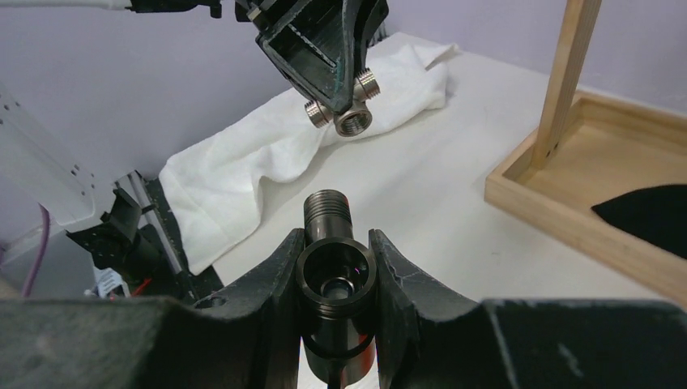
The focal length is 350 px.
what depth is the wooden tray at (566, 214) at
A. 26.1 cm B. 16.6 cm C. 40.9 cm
C
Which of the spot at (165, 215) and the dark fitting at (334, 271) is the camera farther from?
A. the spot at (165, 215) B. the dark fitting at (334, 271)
A
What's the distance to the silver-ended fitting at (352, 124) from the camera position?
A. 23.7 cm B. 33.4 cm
A
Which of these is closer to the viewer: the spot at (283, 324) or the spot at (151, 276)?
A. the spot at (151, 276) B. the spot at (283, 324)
B
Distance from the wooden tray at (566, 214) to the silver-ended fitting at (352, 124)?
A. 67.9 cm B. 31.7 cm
B
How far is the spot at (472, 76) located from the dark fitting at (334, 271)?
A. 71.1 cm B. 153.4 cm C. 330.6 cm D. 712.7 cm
A
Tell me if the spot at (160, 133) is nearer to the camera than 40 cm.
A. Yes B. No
B
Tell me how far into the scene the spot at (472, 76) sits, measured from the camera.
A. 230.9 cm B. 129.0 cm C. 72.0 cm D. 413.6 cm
C
